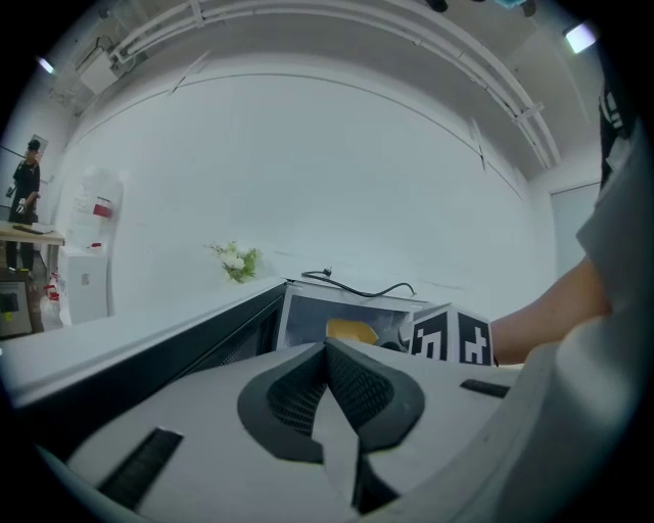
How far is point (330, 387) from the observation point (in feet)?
0.306

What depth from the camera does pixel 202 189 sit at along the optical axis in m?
0.567

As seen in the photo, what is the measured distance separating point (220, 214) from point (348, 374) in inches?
29.50

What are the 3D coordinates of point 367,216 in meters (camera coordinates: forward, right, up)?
(0.671, 0.177, 0.202)

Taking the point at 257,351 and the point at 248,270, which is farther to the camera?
the point at 248,270

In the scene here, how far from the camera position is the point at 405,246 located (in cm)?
69.6

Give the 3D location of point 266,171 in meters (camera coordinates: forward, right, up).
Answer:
(0.610, -0.279, 0.404)

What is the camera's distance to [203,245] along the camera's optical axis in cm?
56.5

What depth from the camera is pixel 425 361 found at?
2.67 inches

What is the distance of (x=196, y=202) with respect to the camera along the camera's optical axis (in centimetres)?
56.3

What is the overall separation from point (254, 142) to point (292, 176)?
284 millimetres

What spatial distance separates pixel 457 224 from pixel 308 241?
87.8 centimetres

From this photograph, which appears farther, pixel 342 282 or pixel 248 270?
pixel 342 282

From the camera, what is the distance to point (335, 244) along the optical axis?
0.648 meters

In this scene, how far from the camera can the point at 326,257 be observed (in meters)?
0.641

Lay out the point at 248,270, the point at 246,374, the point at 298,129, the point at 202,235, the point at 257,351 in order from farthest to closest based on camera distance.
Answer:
the point at 298,129 → the point at 202,235 → the point at 248,270 → the point at 257,351 → the point at 246,374

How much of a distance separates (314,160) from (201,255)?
0.663 meters

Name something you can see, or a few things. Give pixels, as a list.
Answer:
- container [349,330]
